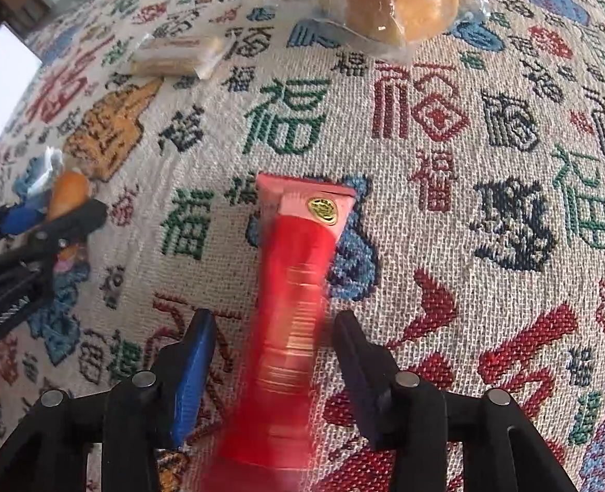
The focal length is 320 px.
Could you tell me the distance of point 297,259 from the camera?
0.389ft

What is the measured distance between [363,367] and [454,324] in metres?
0.055

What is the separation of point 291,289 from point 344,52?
5.92 inches

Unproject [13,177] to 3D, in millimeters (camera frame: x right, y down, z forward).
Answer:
(-286, -68, 217)

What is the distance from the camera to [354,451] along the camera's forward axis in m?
0.110

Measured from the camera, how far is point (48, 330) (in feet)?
0.504

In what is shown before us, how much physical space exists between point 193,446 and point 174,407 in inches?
2.98

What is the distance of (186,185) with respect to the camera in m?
0.163

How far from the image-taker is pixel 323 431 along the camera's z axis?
114 millimetres

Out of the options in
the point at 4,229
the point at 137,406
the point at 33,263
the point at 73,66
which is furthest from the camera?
the point at 73,66

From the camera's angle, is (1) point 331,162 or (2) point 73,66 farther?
(2) point 73,66

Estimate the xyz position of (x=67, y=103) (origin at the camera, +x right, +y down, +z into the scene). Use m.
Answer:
(-0.226, -0.139, 0.227)

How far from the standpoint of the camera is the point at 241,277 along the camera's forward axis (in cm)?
14.1

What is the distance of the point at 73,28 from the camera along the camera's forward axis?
0.311 meters

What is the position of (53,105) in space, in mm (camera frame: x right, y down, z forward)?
(-259, -148, 236)

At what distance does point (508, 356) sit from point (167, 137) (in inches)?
8.55

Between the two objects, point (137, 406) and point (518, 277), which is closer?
point (137, 406)

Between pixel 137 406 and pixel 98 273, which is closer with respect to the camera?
pixel 137 406

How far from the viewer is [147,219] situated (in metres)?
0.161

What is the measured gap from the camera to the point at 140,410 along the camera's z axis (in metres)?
0.061

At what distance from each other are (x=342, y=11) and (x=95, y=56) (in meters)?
0.278

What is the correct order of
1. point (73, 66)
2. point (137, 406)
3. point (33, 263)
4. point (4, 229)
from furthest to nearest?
point (73, 66)
point (4, 229)
point (33, 263)
point (137, 406)

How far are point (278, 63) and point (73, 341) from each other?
0.214 meters
